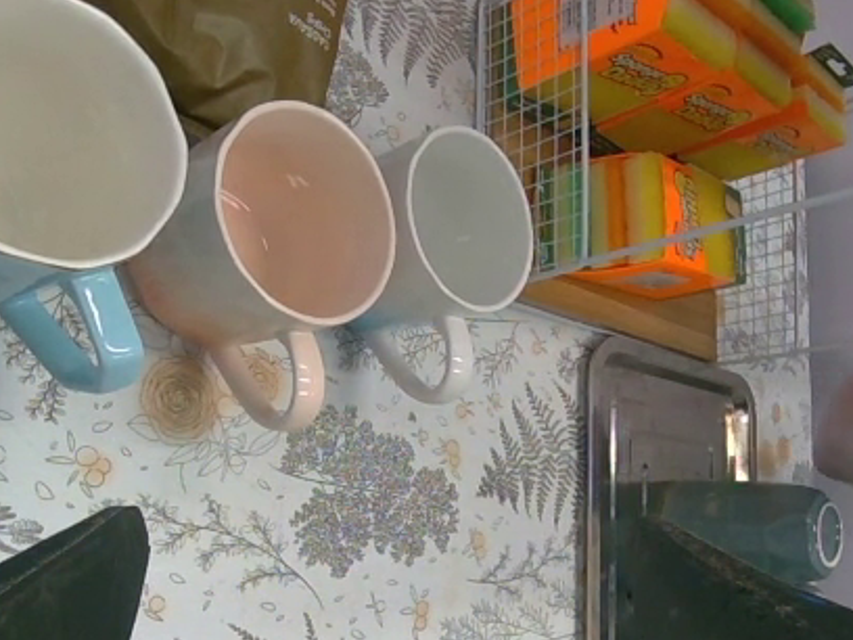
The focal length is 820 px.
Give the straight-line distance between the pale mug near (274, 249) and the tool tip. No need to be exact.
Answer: 11 in
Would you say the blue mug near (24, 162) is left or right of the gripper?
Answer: left
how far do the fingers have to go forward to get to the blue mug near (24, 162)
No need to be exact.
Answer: 7 in
